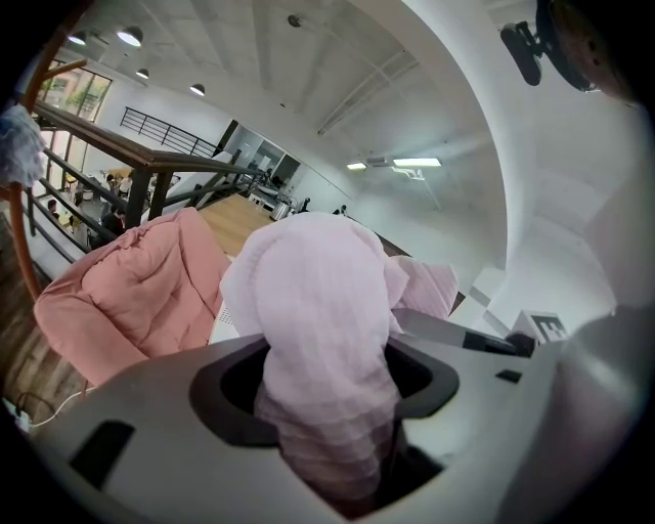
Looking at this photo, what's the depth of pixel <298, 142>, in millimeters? 4362
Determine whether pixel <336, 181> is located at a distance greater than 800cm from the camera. No
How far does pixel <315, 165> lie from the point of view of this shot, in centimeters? 491.6
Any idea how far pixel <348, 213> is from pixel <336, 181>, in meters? 1.297
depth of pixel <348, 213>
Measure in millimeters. 5871
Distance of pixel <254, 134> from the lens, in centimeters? 418.2
